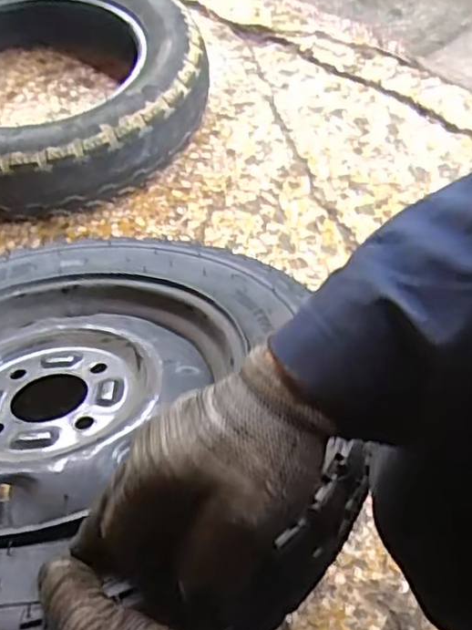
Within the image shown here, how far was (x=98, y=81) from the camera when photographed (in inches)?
39.34

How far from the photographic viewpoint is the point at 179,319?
583mm

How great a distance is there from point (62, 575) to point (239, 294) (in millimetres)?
321

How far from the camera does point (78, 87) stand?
0.992 metres

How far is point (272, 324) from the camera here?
51.5 cm

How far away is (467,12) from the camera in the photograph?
1.273m

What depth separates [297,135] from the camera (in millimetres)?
933

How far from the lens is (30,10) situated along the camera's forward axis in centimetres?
95.6

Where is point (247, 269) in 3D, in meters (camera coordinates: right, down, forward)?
(0.010, -0.042, 0.603)

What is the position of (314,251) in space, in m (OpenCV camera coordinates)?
(0.096, -0.078, 0.799)

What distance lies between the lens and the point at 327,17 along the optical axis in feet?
3.777

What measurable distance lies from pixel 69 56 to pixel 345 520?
35.83 inches

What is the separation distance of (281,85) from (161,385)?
2.176 ft

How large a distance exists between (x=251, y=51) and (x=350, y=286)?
894 millimetres

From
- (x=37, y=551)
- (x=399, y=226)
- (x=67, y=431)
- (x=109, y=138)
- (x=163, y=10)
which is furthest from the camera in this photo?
(x=163, y=10)

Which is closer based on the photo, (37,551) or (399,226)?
(399,226)

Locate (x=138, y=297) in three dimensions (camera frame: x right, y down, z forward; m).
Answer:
(-0.095, -0.017, 0.615)

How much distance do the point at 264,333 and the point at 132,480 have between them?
0.243 m

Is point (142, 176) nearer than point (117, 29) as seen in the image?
Yes

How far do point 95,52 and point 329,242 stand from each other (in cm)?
52.4

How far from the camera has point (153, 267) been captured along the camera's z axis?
2.066ft

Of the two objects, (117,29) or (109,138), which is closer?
(109,138)

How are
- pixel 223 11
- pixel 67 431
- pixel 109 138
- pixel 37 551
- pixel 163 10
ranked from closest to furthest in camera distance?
pixel 37 551, pixel 67 431, pixel 109 138, pixel 163 10, pixel 223 11
